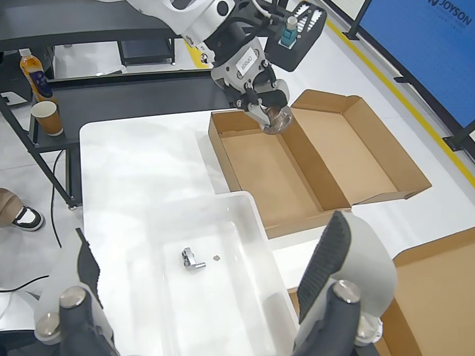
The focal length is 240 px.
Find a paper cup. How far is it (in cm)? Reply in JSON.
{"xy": [48, 118], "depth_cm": 70.8}
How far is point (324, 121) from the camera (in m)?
0.64
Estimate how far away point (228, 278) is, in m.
0.45
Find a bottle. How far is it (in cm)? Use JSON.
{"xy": [34, 72], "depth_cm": 71.8}
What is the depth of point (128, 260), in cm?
44.0
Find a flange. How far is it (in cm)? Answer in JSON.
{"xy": [277, 118], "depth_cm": 39.4}
